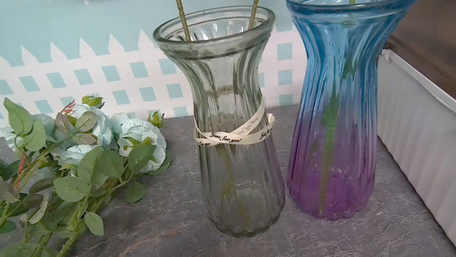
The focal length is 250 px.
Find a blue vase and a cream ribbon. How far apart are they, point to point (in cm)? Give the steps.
Blue vase: pixel (343, 31), depth ≈ 18.8 cm
Cream ribbon: pixel (240, 136), depth ≈ 23.2 cm
Offset across the image ≈ 10.4 cm
Depth offset = 23.2 - 18.8 = 4.4 cm
Straight-line distance = sqrt(offset across the image^2 + depth offset^2) = sqrt(10.4^2 + 4.4^2) = 11.3 cm
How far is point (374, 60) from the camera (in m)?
0.218
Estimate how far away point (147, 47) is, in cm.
50.3
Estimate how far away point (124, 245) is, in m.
0.325
